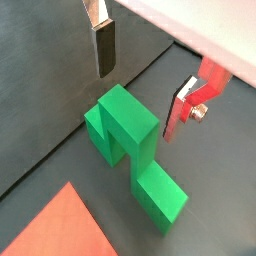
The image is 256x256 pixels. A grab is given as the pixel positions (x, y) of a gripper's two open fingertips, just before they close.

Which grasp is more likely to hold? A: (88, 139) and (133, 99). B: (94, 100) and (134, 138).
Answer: A

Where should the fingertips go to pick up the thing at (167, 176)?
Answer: [[100, 162], [144, 105]]

